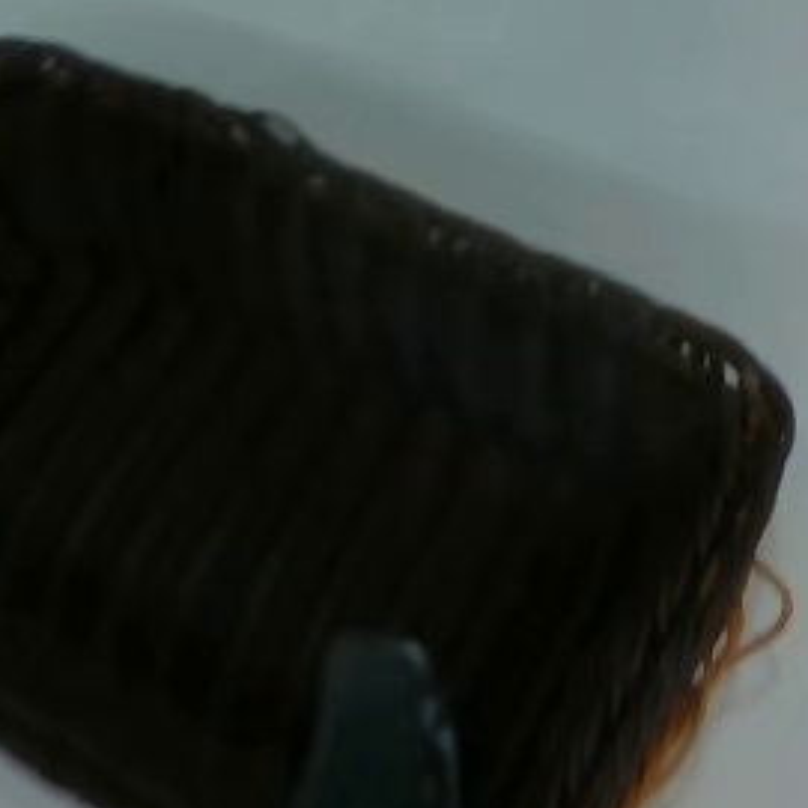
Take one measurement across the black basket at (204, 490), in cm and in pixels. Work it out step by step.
Real size ~ 20.2 cm
Edges: (81, 797), (386, 186)
Size in pixels = sqrt((386 - 81)**2 + (797 - 186)**2) = 683 px
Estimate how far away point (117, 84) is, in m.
0.605
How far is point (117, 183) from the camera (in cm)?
64.7
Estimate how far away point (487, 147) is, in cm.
71.0
